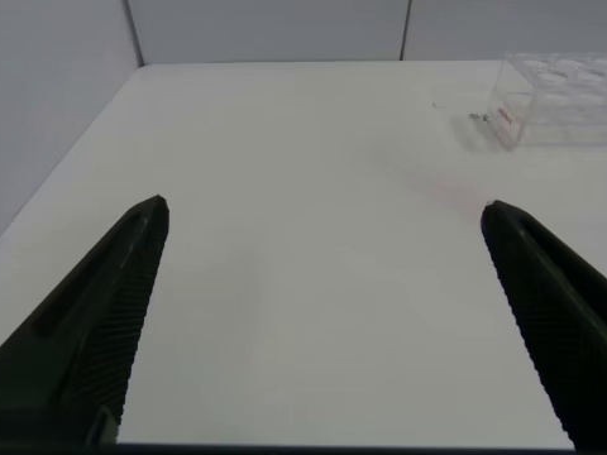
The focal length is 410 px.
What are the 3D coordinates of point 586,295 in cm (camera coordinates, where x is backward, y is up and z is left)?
(-8.6, -1.4, -5.8)

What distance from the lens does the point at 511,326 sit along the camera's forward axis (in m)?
0.276

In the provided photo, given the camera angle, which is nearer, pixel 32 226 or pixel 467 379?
pixel 467 379

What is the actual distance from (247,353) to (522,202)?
0.276 m

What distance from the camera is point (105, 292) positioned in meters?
0.079

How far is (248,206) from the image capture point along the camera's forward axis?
367mm

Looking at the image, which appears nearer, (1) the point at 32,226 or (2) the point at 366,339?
(2) the point at 366,339

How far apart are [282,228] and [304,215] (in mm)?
25

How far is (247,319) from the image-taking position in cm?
27.9

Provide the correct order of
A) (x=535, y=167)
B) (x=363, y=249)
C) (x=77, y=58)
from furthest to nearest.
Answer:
1. (x=77, y=58)
2. (x=535, y=167)
3. (x=363, y=249)

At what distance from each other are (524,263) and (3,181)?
392 mm

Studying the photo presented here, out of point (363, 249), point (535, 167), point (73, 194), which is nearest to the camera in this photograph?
point (363, 249)

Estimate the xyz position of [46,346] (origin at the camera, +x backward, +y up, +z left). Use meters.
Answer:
(-0.067, -0.020, 0.044)

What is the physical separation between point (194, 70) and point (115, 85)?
11.6 centimetres

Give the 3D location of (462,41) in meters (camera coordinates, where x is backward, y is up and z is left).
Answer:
(-0.604, 0.274, -0.232)

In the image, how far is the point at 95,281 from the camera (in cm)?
8.2

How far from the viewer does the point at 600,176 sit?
15.76 inches

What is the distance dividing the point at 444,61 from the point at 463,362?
1.638 ft

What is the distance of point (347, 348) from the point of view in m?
0.263

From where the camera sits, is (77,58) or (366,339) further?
(77,58)

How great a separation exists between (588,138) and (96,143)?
53.4 centimetres

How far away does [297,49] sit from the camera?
606mm

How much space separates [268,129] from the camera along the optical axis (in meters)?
0.465
